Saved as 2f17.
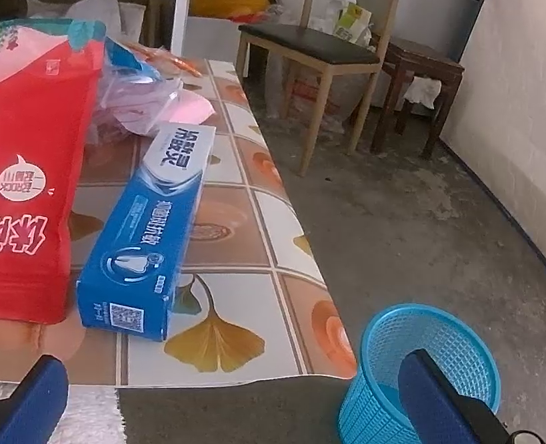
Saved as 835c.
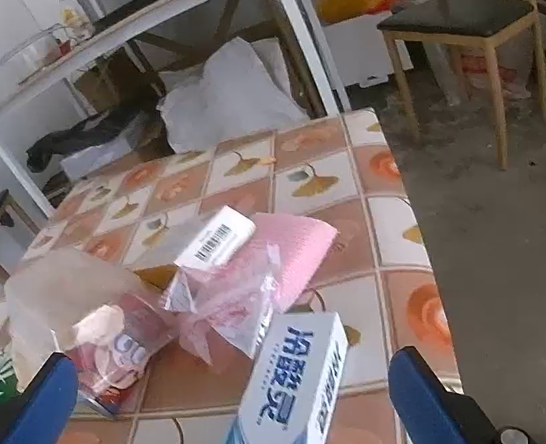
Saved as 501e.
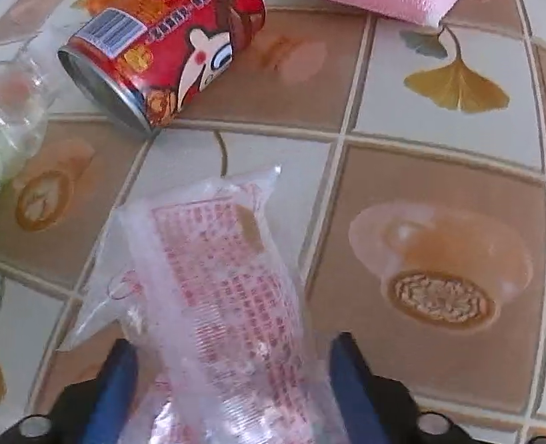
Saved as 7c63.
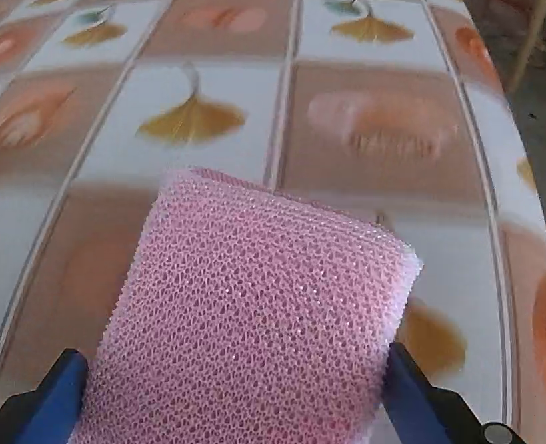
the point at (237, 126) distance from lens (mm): 195
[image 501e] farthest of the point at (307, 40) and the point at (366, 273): point at (307, 40)
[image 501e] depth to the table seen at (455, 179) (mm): 160
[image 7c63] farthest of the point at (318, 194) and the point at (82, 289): point at (318, 194)
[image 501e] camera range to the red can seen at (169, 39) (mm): 168
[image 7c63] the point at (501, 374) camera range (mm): 125
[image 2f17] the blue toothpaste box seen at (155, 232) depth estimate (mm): 221
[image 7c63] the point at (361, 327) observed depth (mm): 100
